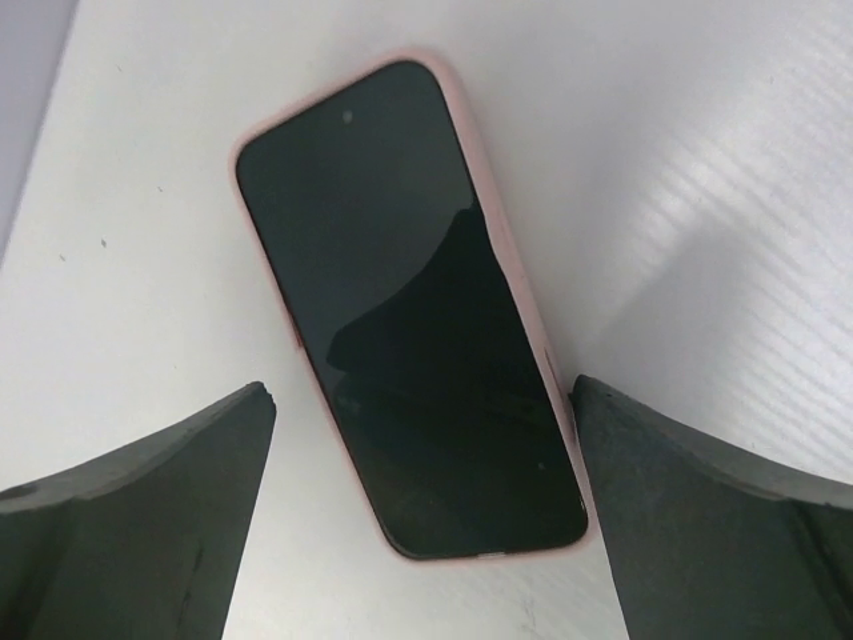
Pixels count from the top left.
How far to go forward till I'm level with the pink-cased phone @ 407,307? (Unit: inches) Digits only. 0.7
